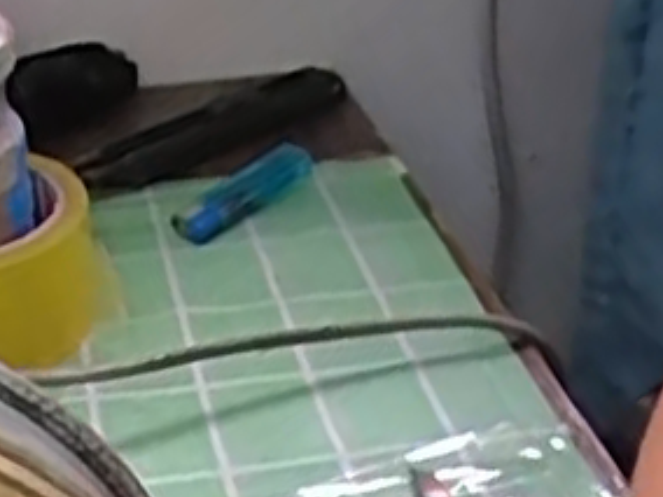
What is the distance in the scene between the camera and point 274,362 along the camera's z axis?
0.485 metres

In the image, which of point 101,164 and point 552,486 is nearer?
point 552,486

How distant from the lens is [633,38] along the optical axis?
2.276 ft

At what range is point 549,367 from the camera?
497 mm

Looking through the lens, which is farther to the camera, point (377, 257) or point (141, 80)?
point (141, 80)

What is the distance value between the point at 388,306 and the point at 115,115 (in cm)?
19.2

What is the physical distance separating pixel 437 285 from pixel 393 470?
0.116 m

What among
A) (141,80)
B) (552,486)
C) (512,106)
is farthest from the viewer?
(512,106)

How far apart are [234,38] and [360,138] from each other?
3.59 inches

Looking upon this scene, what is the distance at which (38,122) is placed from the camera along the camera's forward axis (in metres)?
0.614

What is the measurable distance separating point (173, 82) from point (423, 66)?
0.136m

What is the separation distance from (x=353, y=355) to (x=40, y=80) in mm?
230

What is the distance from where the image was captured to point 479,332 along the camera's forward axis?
50.2cm

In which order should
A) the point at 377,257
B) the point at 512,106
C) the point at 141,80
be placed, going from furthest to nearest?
the point at 512,106 → the point at 141,80 → the point at 377,257

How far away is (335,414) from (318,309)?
65 millimetres

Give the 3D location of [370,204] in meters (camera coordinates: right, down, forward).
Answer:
(0.017, -0.019, 0.596)

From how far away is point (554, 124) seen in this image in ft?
2.528

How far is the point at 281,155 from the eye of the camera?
0.611m

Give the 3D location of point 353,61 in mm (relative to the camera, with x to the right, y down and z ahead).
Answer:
(11, -97, 705)

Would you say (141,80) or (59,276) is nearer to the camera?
(59,276)

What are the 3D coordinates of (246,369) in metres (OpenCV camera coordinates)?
(-0.030, 0.043, 0.482)

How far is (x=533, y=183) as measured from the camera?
78.7 centimetres

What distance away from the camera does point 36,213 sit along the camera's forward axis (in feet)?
1.589
